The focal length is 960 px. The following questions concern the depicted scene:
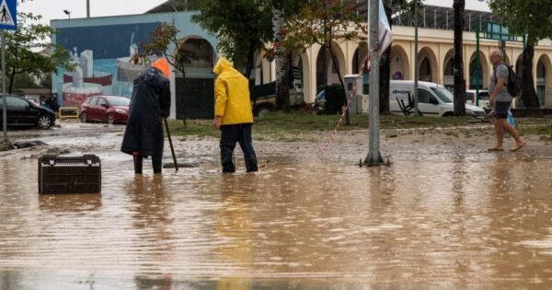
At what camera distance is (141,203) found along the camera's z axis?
903 centimetres

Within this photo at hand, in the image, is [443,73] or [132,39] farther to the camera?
[443,73]

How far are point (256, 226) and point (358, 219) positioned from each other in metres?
0.84

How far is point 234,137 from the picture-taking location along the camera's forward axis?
41.3 ft

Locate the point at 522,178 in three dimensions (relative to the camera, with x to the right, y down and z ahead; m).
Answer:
(2.81, 0.38, 10.99)

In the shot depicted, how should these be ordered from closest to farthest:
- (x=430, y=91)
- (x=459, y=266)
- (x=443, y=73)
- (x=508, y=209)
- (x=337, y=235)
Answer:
(x=459, y=266), (x=337, y=235), (x=508, y=209), (x=430, y=91), (x=443, y=73)

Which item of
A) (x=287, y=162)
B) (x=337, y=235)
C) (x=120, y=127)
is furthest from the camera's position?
(x=120, y=127)

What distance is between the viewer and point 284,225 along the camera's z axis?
7.43 m

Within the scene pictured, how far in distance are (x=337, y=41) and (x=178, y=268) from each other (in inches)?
2141

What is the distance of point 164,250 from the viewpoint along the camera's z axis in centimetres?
629

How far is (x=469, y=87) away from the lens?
77312mm

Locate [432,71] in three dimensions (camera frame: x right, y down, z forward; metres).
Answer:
(11.65, -5.47, 71.50)

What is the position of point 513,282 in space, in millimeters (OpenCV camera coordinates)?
(1282, 739, 5191)

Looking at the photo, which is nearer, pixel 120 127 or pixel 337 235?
pixel 337 235

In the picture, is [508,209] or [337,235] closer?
[337,235]

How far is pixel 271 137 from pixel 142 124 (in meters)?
10.3

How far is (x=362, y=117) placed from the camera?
32469 millimetres

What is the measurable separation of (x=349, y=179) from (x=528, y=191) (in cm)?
239

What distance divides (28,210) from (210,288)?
403 cm

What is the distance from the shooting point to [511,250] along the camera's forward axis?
241 inches

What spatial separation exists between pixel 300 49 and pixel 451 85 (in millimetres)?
44073

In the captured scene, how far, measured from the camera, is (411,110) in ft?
138

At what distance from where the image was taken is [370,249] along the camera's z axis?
6.21 meters
